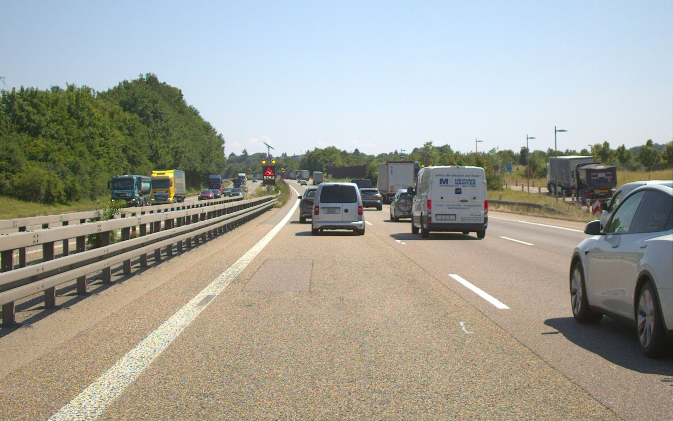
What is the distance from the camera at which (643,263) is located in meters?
11.4

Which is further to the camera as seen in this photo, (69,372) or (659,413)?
(69,372)

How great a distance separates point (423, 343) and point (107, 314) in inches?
176

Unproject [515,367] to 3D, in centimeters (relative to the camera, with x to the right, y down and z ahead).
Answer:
(159, 140, 1050)

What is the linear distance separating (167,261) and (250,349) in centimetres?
1355

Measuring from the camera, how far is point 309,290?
60.2ft

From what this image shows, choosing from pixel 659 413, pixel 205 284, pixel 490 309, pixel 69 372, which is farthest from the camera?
pixel 205 284

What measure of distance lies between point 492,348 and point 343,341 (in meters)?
1.51

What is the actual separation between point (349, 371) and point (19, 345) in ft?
11.8

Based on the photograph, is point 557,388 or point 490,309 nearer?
point 557,388

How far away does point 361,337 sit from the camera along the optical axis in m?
12.6

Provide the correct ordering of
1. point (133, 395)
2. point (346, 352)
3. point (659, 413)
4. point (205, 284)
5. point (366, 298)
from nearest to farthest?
point (659, 413) → point (133, 395) → point (346, 352) → point (366, 298) → point (205, 284)

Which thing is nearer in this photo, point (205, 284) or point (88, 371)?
point (88, 371)

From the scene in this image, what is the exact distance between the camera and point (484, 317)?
14602 mm

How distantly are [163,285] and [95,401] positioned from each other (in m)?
10.7

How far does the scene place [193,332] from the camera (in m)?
12.9

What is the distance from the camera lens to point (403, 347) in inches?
467

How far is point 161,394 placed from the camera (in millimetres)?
8964

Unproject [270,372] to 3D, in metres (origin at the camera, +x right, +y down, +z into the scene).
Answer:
(-0.54, 1.39, 10.13)

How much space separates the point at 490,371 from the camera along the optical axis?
10221mm

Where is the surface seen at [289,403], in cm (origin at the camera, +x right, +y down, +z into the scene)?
(-33, 141, 868)

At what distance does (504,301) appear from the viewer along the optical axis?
16621 mm

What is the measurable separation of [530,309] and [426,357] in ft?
16.0
